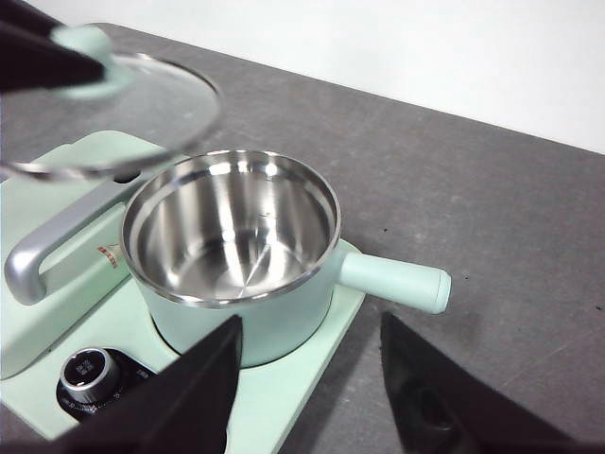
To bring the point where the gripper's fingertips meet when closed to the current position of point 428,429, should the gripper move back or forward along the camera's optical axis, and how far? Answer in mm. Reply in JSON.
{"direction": "back", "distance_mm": 37}

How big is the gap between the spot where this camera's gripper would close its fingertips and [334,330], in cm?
22.7

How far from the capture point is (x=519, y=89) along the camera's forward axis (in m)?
0.624

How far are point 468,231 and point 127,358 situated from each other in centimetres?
38.3

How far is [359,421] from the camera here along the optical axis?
347 millimetres

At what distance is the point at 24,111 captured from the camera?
0.680 m

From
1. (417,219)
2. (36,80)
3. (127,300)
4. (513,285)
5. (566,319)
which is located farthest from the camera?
(417,219)

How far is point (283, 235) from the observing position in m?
0.379

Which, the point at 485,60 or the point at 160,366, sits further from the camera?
the point at 485,60

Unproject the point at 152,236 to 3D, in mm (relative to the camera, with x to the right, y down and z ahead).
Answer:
(-121, 9, 328)

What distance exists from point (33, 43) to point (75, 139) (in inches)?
18.19

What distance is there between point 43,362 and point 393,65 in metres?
0.623

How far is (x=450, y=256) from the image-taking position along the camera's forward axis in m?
0.474

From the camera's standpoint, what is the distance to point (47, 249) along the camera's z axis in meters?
0.309

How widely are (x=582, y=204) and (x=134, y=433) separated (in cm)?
60.1

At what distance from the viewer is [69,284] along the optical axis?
1.080ft

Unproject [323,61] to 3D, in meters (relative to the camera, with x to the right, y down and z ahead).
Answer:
(0.024, -0.290, 0.757)

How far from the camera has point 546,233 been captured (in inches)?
19.76

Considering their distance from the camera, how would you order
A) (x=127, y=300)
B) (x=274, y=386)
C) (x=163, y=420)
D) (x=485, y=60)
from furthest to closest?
(x=485, y=60)
(x=127, y=300)
(x=274, y=386)
(x=163, y=420)

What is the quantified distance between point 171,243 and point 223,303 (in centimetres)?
11.2

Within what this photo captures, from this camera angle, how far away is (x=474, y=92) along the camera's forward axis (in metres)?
0.659

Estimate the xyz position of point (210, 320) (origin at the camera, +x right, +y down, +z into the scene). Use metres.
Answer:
(-0.063, 0.060, 0.270)

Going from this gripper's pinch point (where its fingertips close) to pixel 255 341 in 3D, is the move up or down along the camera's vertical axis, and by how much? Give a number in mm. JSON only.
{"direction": "down", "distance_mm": 51}

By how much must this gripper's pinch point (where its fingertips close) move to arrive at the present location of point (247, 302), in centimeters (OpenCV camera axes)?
(-3.9, 1.7, 13.6)

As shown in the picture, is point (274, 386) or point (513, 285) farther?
point (513, 285)

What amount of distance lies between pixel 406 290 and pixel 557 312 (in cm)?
22.1

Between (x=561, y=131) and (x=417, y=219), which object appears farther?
(x=561, y=131)
